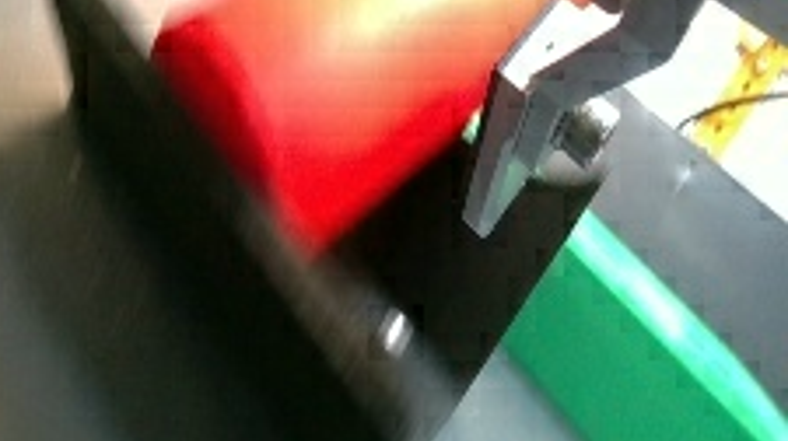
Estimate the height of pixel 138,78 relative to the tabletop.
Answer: It's 1.3 inches up.
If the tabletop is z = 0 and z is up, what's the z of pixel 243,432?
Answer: It's 0.0 inches up.
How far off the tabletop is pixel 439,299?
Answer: Its height is 0.8 inches.
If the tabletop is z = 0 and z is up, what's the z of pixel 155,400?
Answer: Its height is 0.0 inches.
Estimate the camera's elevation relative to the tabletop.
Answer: The camera is at 2.9 inches.
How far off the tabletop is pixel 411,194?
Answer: Its height is 1.3 inches.
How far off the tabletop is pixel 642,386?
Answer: Its height is 1.2 inches.
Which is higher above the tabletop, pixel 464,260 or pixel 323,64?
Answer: It's pixel 323,64.
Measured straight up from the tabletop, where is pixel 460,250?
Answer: Its height is 1.3 inches.
